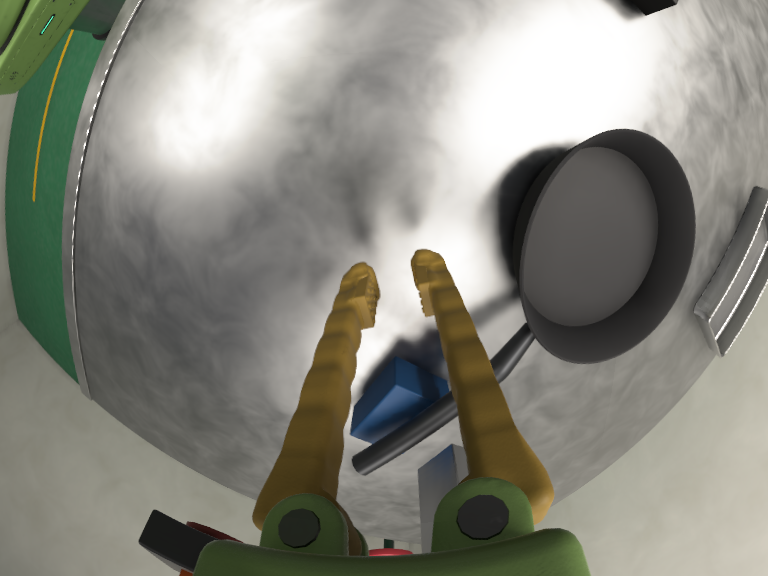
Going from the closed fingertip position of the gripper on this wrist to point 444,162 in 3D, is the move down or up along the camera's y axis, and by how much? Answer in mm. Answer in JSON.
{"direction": "up", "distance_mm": 82}

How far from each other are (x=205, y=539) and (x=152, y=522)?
0.027 m

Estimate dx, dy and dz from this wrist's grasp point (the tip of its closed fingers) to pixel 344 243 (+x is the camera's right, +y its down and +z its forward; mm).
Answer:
(-36, -27, 48)

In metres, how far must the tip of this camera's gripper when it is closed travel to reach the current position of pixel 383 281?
0.060

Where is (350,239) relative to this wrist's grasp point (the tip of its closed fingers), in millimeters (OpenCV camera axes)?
(-31, -30, 46)

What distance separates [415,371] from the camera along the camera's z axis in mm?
256

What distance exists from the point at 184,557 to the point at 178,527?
0.015 meters

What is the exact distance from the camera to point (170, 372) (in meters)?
0.289

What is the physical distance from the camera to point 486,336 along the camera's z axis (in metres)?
0.252

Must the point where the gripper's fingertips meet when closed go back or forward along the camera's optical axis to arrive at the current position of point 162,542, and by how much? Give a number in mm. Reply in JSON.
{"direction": "back", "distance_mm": 101}

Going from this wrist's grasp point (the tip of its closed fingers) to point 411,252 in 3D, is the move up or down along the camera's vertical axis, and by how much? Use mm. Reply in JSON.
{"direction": "up", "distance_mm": 21}

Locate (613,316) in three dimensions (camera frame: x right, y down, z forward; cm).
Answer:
(22.4, 2.8, 23.3)

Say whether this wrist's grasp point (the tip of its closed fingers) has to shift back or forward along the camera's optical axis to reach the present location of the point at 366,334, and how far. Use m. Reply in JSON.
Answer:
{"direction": "forward", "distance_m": 0.080}

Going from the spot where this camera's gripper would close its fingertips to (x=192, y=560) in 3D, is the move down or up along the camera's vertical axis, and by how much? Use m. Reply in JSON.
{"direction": "down", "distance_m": 0.125}

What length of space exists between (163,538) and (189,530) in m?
0.014

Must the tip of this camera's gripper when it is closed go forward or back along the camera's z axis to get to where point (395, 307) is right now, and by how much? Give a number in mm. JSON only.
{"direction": "forward", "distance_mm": 69}

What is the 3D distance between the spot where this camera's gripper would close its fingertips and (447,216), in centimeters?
7.1

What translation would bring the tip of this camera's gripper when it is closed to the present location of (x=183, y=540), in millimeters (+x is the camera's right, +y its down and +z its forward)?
(-96, 119, -95)

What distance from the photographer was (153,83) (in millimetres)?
161

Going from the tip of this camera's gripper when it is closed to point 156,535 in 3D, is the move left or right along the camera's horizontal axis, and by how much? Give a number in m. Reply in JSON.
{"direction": "left", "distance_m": 0.108}
